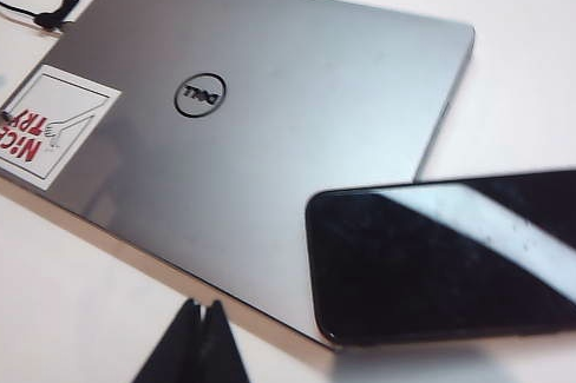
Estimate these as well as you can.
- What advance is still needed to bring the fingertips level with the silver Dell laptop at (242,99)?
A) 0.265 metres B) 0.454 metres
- A
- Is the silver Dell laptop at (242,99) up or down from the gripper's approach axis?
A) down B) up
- A
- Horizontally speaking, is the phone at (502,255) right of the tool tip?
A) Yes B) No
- A
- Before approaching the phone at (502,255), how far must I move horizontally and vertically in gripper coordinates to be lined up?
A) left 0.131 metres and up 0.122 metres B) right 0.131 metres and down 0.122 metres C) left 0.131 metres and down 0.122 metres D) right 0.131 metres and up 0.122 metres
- B
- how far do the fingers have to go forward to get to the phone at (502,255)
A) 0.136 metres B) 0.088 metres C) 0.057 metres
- A
